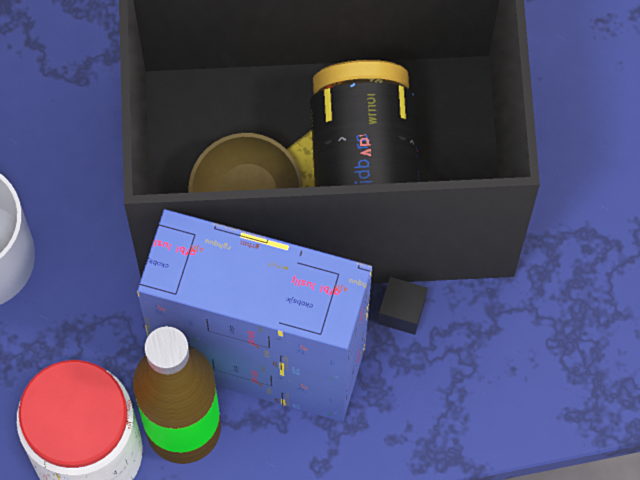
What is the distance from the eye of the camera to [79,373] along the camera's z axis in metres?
1.715

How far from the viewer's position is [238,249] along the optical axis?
1.660 metres

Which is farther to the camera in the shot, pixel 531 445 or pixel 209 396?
pixel 531 445

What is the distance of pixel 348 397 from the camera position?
5.956 ft

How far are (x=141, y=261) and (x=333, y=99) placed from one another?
0.642ft

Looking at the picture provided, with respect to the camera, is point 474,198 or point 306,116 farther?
point 306,116

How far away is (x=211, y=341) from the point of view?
67.77 inches

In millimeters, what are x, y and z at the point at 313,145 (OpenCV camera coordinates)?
(-5, -74, 1822)

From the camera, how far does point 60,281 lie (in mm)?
1874

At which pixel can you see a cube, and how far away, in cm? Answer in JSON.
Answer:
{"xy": [402, 305], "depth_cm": 183.6}

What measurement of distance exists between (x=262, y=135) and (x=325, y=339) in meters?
0.265

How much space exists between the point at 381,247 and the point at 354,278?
13.7 cm

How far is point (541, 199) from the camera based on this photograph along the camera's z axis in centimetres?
189.8

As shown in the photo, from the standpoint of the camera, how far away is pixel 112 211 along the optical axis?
1.893m

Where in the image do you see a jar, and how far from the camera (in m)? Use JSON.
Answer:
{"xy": [363, 125], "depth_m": 1.791}

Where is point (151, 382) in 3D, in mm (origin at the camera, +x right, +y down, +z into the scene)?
(-122, 103, 1668)

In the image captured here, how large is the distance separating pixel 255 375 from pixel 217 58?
289mm

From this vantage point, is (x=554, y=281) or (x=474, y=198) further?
(x=554, y=281)

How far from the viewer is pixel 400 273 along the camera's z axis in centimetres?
185.2
